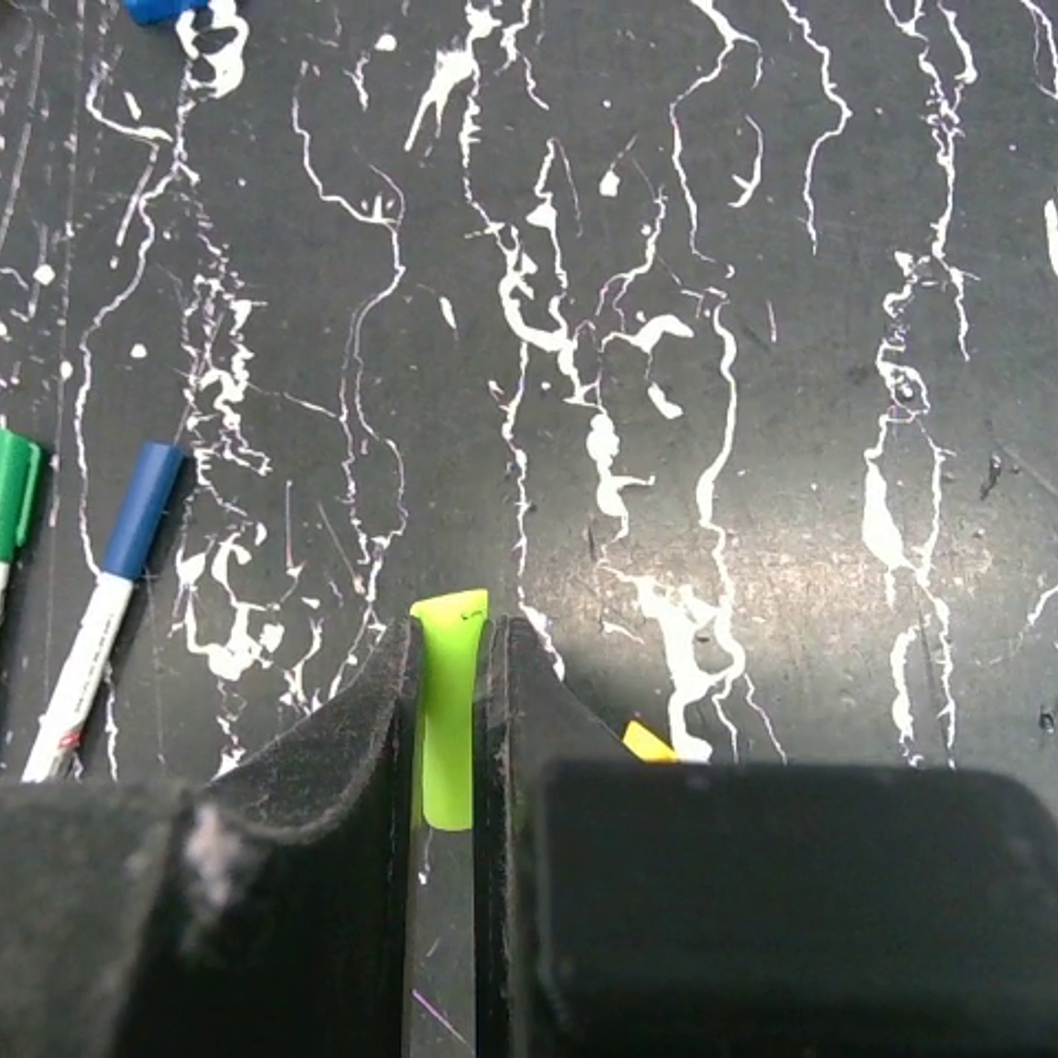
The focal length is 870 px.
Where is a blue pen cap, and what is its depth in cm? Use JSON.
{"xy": [126, 549], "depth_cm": 25.4}
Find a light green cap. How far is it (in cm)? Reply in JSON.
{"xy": [14, 457], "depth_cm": 26.7}
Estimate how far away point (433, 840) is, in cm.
23.2
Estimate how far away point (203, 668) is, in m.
0.253
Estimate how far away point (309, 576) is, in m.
0.251
